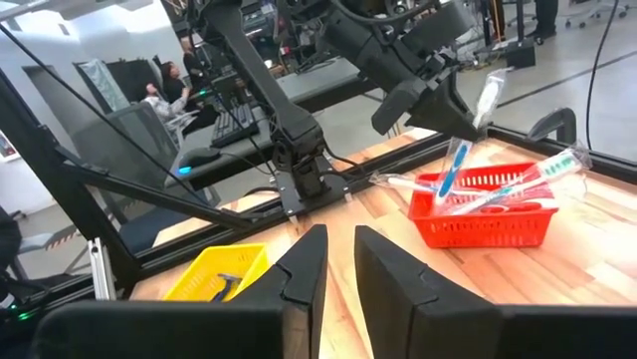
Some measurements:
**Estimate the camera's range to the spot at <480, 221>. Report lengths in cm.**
~36.1 cm.

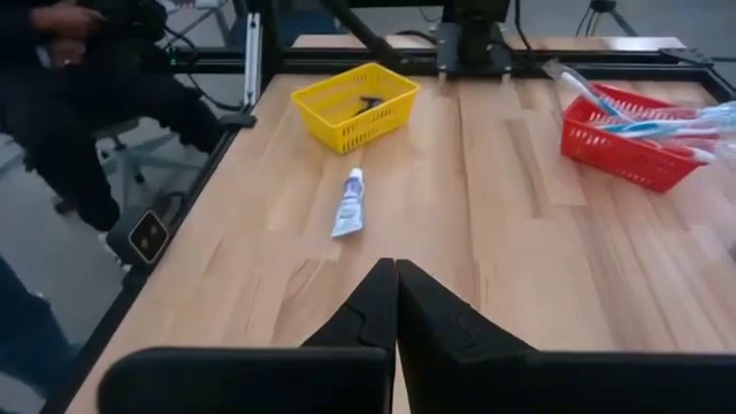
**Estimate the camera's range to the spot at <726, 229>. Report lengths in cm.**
~39.3 cm.

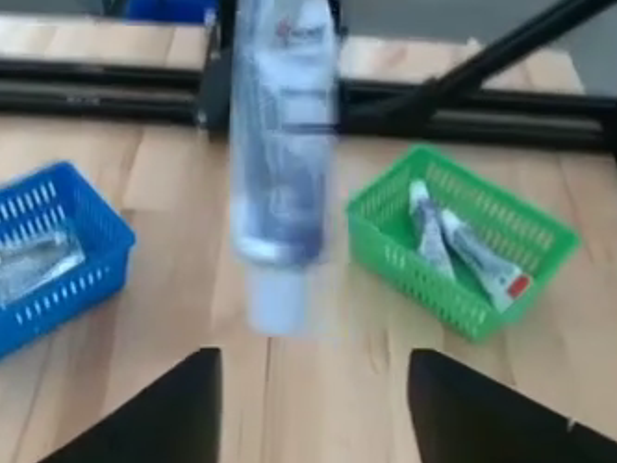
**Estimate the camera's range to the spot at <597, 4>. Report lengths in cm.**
~51.6 cm.

